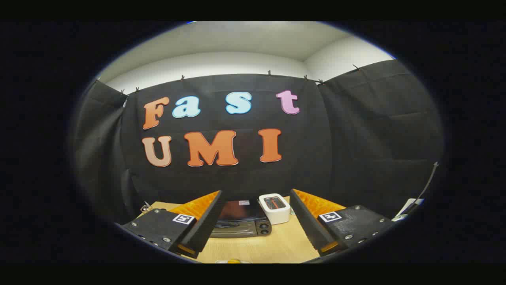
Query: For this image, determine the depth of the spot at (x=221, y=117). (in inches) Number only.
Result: 33.9
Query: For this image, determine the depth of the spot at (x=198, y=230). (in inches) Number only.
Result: 2.7
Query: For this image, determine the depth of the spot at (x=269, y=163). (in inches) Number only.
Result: 36.5
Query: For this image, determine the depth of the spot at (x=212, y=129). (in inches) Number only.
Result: 33.6
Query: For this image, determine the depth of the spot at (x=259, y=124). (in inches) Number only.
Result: 35.7
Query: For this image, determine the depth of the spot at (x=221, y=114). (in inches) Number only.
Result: 33.8
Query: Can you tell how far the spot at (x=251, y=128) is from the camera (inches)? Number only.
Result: 35.3
